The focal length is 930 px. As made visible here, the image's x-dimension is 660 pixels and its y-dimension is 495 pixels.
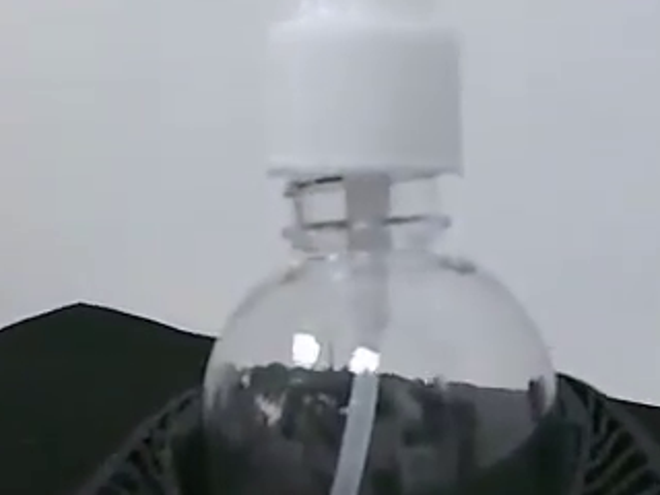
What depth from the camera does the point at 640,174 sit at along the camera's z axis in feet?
1.091

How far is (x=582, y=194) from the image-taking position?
34.7cm

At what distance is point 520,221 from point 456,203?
3.0 centimetres

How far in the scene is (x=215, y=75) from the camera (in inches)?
17.72

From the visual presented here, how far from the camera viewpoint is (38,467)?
30.9cm

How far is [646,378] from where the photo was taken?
0.338m

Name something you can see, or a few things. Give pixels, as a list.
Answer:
- topped bottle [374,359]

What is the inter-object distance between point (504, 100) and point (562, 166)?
1.38 inches

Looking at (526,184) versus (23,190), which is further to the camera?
(23,190)

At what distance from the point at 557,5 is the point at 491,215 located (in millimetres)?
85

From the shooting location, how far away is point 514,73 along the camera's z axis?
0.356m

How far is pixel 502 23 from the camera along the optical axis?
0.356 metres

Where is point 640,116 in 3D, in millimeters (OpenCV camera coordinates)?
(112, -47, 329)

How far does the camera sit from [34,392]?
0.375 metres

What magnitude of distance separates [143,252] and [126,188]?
0.035 m

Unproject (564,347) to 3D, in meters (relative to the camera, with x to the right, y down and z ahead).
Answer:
(0.091, 0.039, 0.356)

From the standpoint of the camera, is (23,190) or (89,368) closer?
(89,368)
